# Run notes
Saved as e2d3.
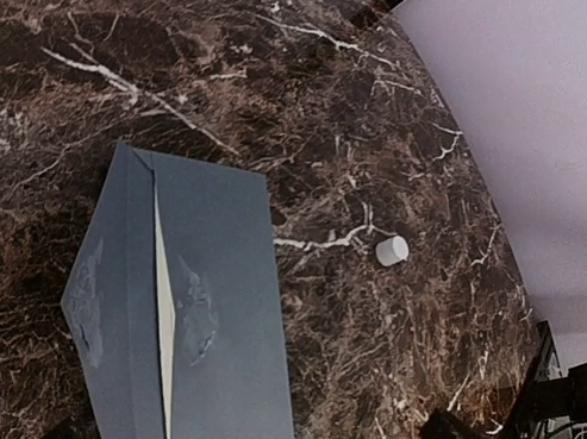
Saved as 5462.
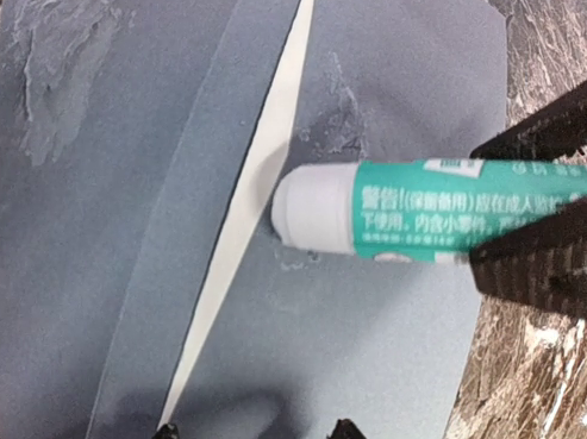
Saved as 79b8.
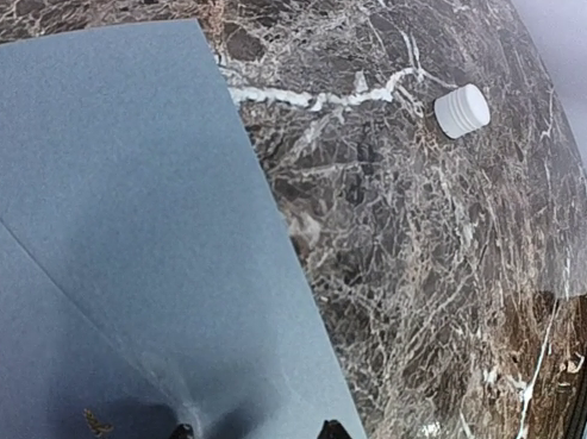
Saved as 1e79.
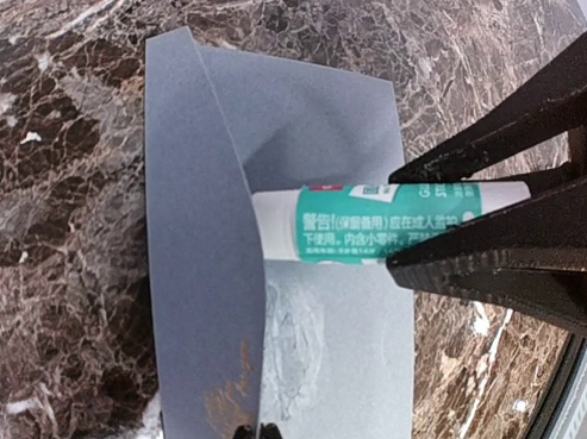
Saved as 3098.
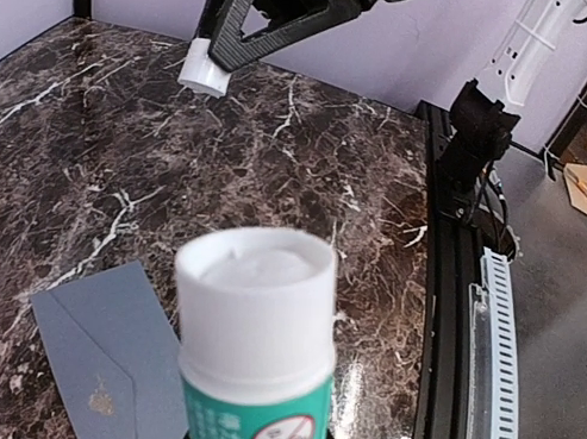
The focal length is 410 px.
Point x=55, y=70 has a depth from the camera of 530 millimeters.
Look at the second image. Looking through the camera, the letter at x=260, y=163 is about 108 millimeters away.
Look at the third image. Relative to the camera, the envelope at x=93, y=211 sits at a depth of 90 millimeters.
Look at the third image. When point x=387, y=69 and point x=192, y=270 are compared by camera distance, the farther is point x=387, y=69.
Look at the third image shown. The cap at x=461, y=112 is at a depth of 196 millimeters.
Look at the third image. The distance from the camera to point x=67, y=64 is 92 millimeters.
